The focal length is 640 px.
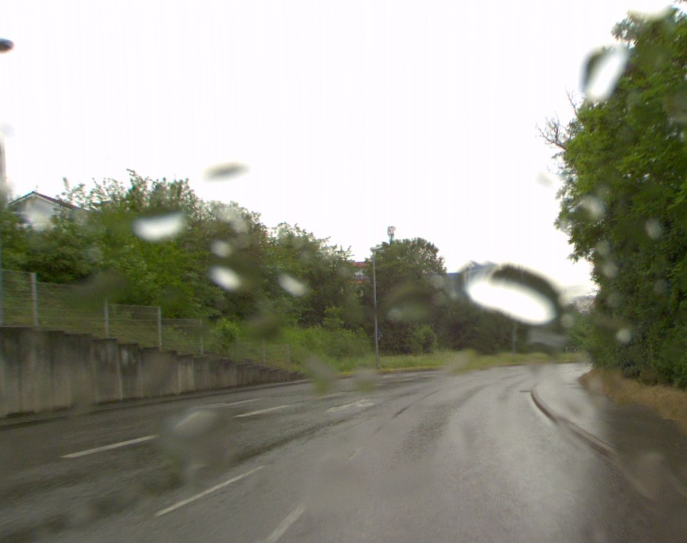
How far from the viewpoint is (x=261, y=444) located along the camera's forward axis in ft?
35.5

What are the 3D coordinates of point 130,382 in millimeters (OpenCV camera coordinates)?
(-5792, 3142, 18757)

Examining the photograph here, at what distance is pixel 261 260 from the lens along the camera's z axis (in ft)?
111

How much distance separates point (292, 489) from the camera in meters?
7.21

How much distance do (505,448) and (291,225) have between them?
1894 inches

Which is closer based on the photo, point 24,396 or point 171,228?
point 24,396

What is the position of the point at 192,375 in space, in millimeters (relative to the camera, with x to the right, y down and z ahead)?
(-4891, 3525, 22139)

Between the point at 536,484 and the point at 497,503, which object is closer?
the point at 497,503

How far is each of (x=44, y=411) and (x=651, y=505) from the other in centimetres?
1408

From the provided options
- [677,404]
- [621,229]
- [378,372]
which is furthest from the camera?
[378,372]

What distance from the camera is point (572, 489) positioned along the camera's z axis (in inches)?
259

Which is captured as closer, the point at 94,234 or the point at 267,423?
the point at 267,423

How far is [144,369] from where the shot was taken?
1960 centimetres

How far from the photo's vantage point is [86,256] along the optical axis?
22240mm

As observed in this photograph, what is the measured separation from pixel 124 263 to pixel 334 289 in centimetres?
3243

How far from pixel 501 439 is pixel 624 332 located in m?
11.3

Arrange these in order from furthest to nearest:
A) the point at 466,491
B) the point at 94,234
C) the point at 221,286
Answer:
the point at 221,286 → the point at 94,234 → the point at 466,491

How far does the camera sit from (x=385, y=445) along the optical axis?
1035 cm

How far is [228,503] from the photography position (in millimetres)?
6514

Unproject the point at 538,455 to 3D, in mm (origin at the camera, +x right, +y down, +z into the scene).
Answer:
(2943, 2711, 9022)

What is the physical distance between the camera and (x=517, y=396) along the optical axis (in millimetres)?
21269

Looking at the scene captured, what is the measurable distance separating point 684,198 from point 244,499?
14.1m

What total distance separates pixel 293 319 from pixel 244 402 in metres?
23.9
